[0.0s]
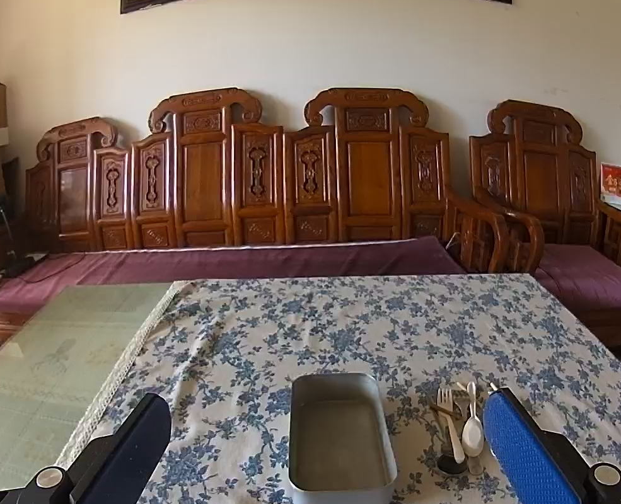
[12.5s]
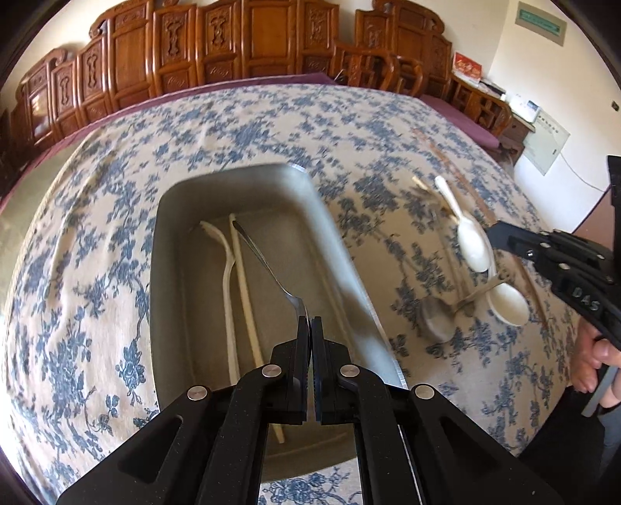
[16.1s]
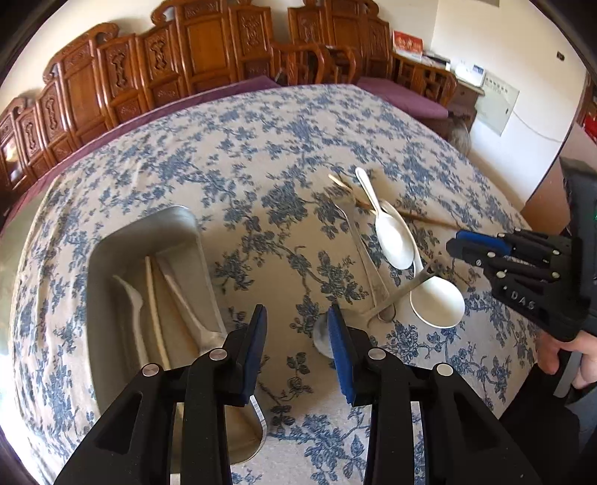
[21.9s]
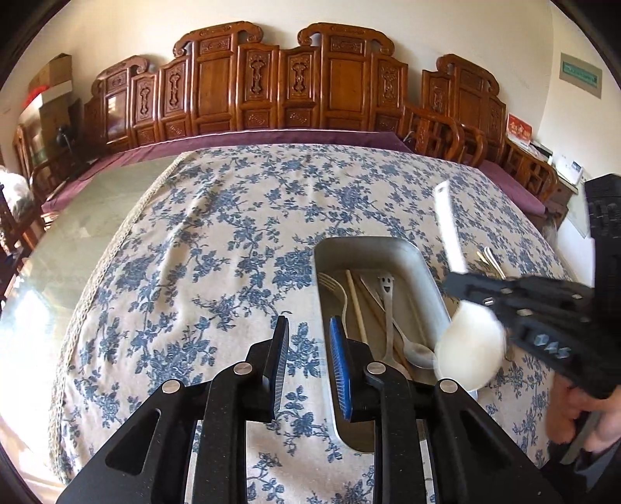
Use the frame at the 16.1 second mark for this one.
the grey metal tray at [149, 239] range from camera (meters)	0.20
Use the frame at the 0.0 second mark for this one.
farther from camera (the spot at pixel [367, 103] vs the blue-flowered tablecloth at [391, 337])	spot at pixel [367, 103]
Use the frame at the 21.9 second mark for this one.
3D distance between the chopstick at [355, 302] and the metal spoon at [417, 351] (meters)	0.09
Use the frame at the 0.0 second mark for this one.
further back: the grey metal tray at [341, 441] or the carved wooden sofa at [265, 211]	carved wooden sofa
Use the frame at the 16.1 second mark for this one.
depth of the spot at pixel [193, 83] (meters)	0.83
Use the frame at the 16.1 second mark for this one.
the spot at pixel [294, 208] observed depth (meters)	0.26
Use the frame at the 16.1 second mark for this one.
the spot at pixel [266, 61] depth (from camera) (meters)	0.89
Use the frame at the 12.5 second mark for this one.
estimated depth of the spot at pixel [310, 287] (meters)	0.19
